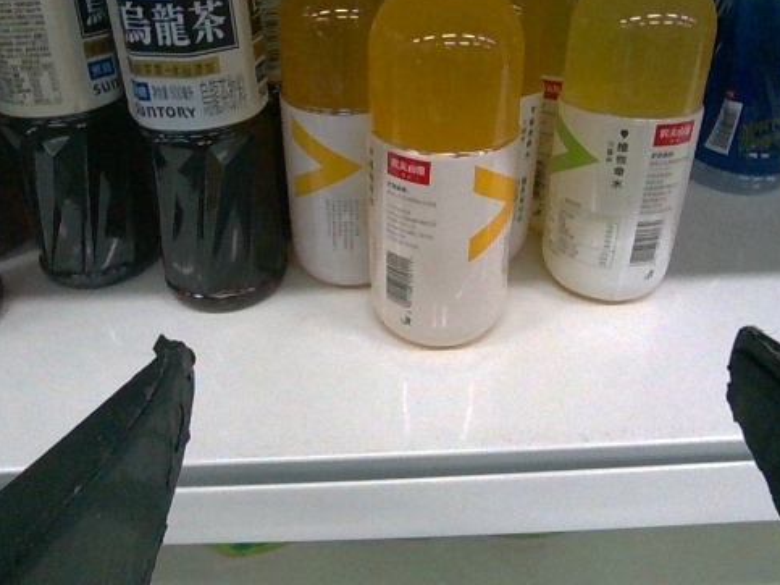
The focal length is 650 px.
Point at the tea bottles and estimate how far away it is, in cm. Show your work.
Location: (199, 133)
Edges: (126, 88), (265, 59)
Size in pixels = √((265 − 126)² + (88 − 59)²) = 142 px
True size ≈ 6.0 cm
Distance from the camera = focal length × true size ÷ size in pixels = 650 × 6.0 ÷ 142 = 27.5 cm
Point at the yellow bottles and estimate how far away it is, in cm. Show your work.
Location: (448, 133)
Edges: (372, 127), (519, 127)
Size in pixels = 519 − 372 = 147 px
True size ≈ 6.0 cm
Distance from the camera = focal length × true size ÷ size in pixels = 650 × 6.0 ÷ 147 = 26.5 cm
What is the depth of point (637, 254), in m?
0.313
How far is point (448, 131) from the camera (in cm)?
24.9
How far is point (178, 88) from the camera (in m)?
0.267
